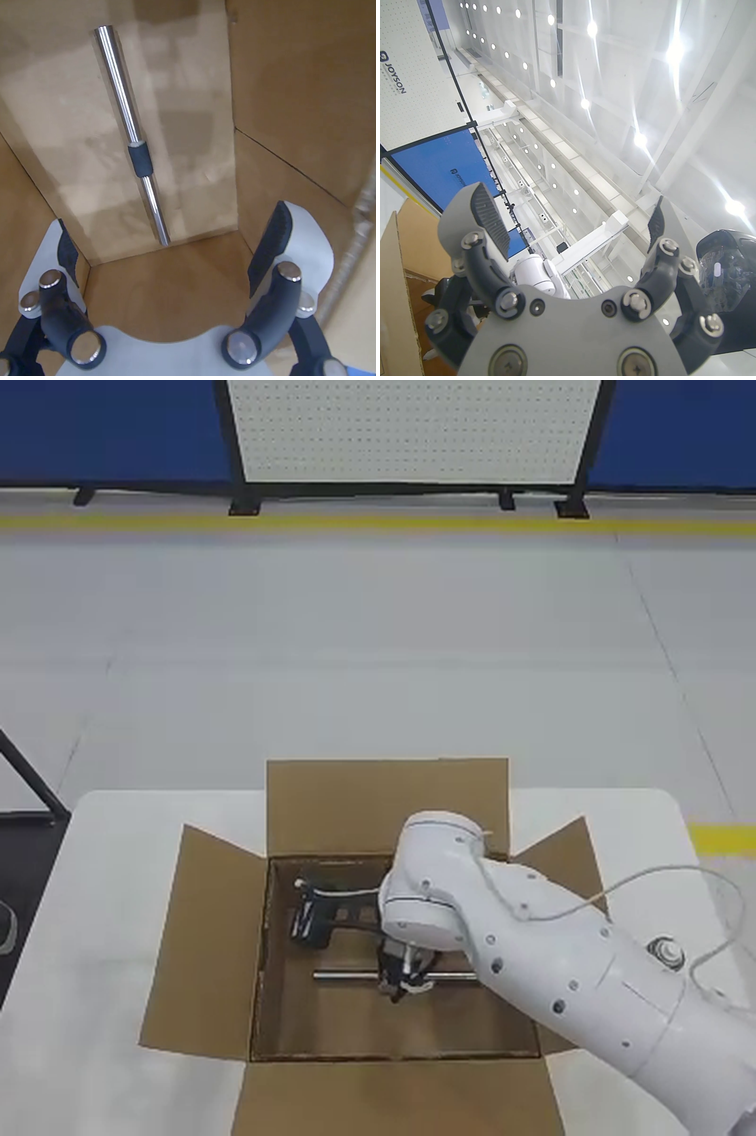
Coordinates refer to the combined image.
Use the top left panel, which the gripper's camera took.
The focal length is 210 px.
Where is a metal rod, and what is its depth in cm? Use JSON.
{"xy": [118, 83], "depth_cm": 17.0}
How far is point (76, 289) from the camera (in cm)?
8.7
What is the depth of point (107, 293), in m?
0.265
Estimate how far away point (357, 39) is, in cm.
6.3
